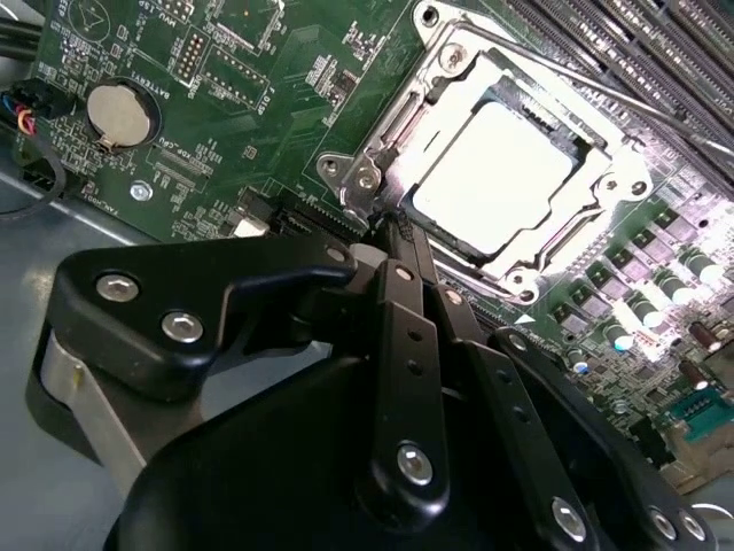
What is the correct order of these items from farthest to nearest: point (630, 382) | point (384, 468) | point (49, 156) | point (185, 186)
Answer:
point (630, 382) > point (185, 186) > point (49, 156) > point (384, 468)

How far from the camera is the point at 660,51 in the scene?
0.137 meters

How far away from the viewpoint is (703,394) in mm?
209

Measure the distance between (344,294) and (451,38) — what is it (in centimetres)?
8.6

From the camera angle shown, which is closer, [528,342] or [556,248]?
[528,342]

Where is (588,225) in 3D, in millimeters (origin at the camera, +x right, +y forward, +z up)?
(82, 166, 17)

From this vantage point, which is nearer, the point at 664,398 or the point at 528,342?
the point at 528,342

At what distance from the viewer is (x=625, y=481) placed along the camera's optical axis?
83 millimetres

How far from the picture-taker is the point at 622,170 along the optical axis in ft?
0.514

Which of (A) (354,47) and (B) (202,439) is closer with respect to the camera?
(B) (202,439)

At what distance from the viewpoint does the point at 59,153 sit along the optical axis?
0.161 m

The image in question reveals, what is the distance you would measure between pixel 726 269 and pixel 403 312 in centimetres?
15.9

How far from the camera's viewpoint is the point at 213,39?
5.54 inches

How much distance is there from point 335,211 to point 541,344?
109 millimetres

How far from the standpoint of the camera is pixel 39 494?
9.68 inches

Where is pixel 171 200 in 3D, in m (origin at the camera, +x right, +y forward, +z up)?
(-0.072, 0.169, 0.027)

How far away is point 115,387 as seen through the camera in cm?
6.9

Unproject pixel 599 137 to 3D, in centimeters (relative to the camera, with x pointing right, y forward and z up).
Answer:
(7.9, 15.2, 4.5)

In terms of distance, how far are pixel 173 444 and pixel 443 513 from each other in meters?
0.039

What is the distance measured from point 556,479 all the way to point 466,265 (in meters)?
0.109

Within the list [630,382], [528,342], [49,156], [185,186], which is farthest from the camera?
[630,382]

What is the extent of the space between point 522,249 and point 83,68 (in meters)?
0.163

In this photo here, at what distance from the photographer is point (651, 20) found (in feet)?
0.435
